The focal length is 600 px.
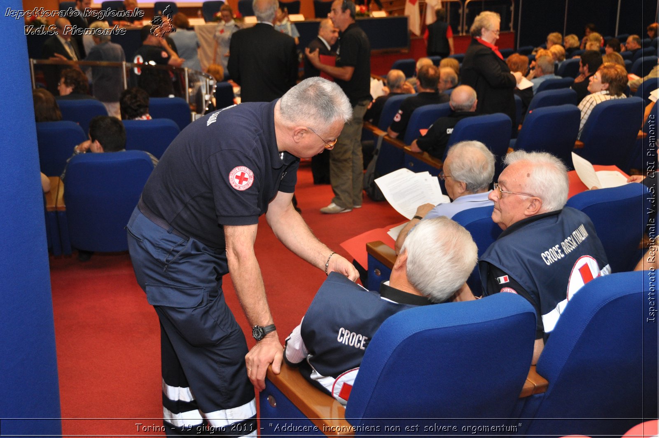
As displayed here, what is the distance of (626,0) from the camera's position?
51.1ft

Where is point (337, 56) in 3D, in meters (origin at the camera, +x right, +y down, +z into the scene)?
(0.06, -1.25, 4.58)

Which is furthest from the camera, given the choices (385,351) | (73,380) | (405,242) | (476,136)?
(476,136)

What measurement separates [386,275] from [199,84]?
410 cm

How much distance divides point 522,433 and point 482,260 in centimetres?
49

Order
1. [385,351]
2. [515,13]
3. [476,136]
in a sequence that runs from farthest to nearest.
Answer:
1. [515,13]
2. [476,136]
3. [385,351]

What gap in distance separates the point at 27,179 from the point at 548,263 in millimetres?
1422

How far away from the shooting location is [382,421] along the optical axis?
1.34 m

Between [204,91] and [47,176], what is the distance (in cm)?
211

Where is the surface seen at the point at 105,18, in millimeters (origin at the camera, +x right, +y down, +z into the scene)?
(-3944, -3528, 10516)

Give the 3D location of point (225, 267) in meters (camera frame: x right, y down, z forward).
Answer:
(-0.34, 0.16, 1.97)

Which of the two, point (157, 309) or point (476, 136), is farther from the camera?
point (476, 136)

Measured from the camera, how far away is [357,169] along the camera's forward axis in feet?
15.8

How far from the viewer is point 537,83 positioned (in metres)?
6.46

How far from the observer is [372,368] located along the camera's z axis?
129cm

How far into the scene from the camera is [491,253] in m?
1.80

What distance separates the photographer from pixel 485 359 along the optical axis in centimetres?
135

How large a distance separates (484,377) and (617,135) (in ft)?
11.3

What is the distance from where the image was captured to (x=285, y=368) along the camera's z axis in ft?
5.57

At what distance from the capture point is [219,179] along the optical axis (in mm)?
1688

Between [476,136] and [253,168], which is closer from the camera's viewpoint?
[253,168]

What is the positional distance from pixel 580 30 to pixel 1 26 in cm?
1710
